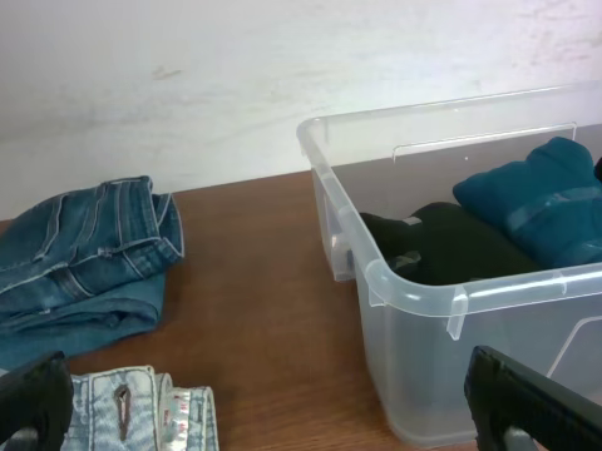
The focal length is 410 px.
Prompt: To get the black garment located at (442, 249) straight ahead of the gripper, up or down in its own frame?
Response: To aim directly at the black garment located at (442, 249), the end effector must shift, in its own frame, down.

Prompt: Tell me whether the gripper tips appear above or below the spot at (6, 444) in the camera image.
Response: In the camera image, the gripper tips are above the spot at (6, 444).

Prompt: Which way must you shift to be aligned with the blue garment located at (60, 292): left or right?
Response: I'd say left.

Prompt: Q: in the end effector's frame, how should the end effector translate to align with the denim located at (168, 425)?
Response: Shift it 0.064 m to the left and 0.152 m down.

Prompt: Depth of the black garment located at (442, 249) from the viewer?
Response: The camera is 0.320 m from the black garment located at (442, 249).

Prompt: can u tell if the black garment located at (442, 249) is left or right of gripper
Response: That's right.

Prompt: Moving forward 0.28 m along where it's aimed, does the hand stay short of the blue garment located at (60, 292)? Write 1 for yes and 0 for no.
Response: 0

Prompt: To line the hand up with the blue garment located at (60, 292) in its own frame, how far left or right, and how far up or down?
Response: In gripper coordinates, pointing the fingers straight at the blue garment located at (60, 292) calls for a shift of 0.181 m to the left and 0.132 m down.

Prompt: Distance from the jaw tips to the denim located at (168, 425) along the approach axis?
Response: I'd say 0.102 m.

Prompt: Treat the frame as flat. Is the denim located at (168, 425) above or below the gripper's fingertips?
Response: The denim located at (168, 425) appears below the gripper's fingertips in the frame.

